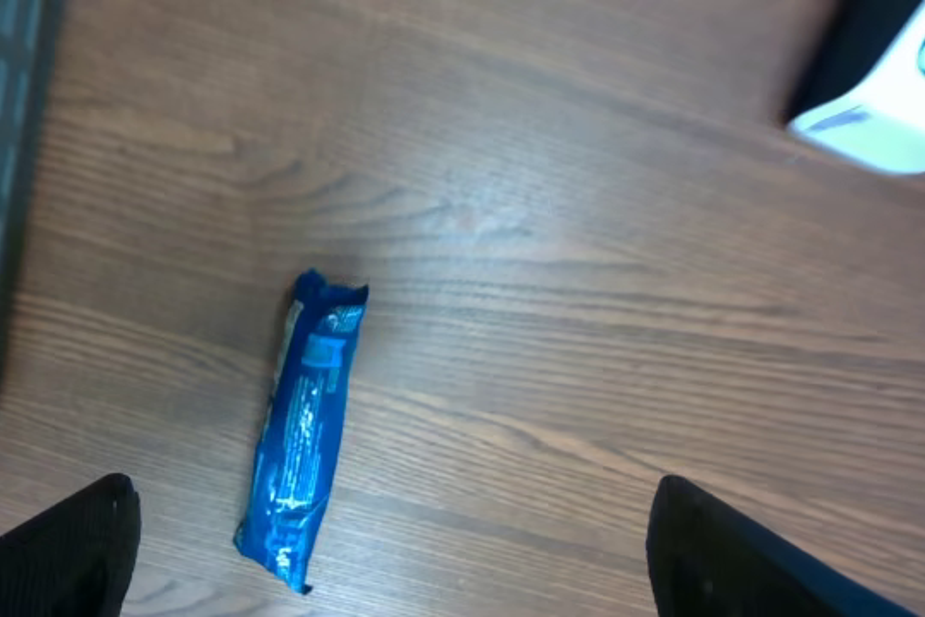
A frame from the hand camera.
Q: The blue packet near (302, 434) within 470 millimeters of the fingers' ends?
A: yes
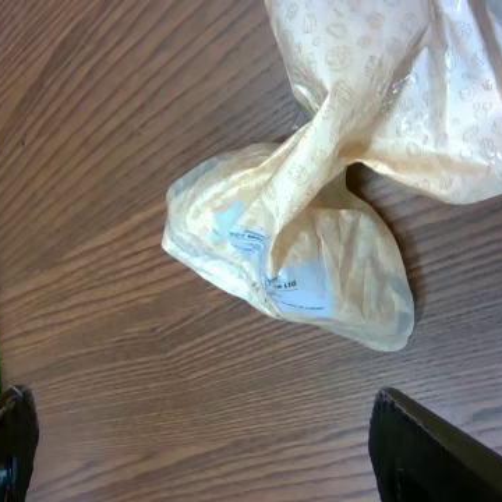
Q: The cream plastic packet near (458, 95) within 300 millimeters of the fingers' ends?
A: yes
